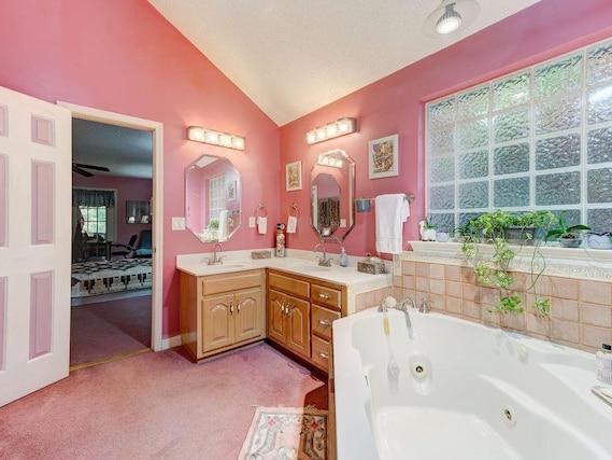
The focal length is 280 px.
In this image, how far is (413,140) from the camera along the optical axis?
2.25m

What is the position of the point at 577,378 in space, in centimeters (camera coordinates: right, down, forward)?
(125, 69, 136)

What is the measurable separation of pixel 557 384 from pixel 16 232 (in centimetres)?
322

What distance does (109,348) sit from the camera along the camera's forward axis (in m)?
2.57

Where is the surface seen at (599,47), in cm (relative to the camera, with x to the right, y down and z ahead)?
(159, -99, 160)

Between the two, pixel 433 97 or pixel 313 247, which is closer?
pixel 433 97

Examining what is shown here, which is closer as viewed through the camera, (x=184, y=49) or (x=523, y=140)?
(x=523, y=140)

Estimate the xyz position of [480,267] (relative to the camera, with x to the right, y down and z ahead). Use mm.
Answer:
(1082, 234, 1809)

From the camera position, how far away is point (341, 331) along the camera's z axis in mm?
1727

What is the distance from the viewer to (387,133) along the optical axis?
2413 mm

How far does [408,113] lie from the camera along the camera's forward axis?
2.29m

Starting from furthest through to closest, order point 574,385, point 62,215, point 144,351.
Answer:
point 144,351 > point 62,215 > point 574,385

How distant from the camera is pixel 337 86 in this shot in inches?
105

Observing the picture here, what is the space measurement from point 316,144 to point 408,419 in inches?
97.7

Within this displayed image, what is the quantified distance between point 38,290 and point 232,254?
161 cm

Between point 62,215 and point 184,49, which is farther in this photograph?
point 184,49

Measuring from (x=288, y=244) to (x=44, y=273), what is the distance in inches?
87.3

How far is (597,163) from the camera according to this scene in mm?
1609

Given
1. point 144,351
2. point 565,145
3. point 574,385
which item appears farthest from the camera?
point 144,351

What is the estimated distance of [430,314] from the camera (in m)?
2.01

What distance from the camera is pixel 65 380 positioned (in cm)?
204

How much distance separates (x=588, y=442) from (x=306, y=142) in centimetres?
292

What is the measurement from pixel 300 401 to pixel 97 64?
3054mm
